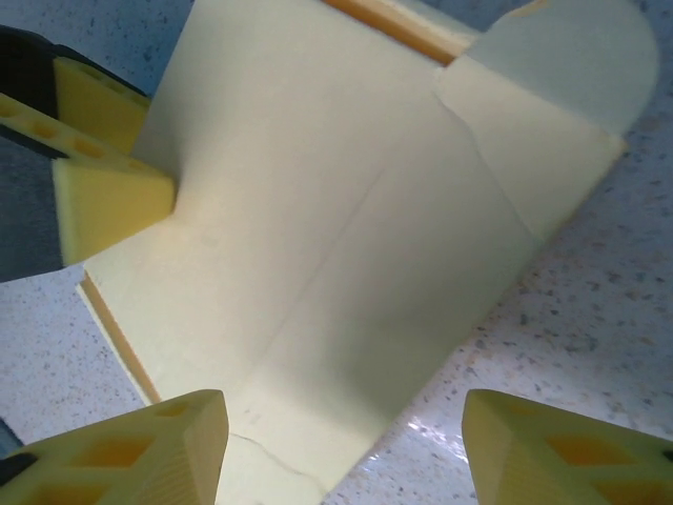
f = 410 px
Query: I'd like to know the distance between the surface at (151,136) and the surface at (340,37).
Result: 0.083 metres.
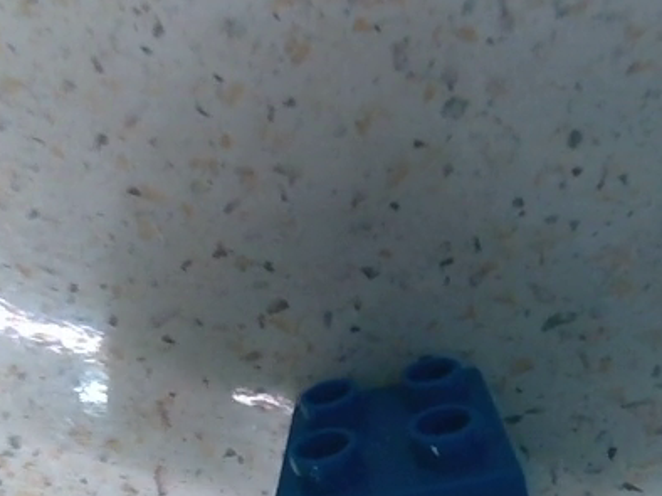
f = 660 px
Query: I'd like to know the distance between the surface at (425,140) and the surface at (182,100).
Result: 0.037 metres.
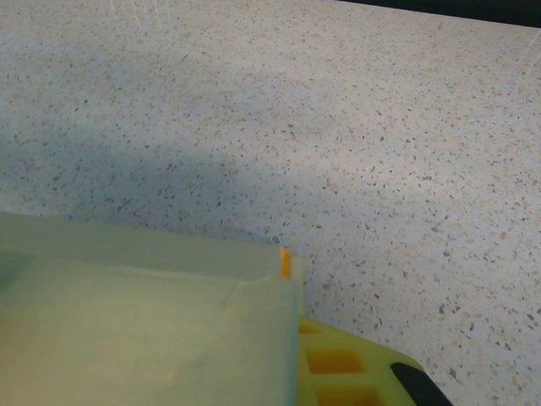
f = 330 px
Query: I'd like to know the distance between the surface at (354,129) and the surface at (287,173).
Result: 0.074 metres.
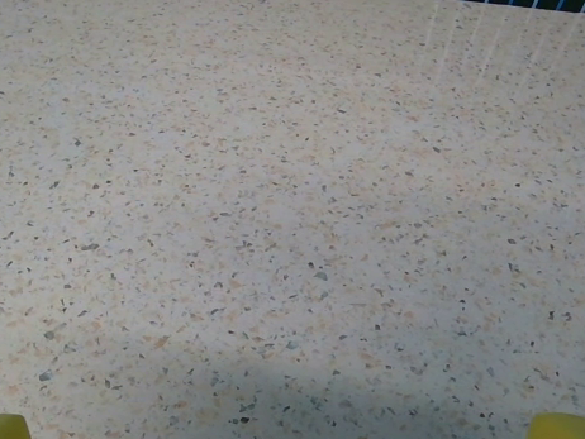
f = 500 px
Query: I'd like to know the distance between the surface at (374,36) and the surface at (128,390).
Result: 0.285 metres.
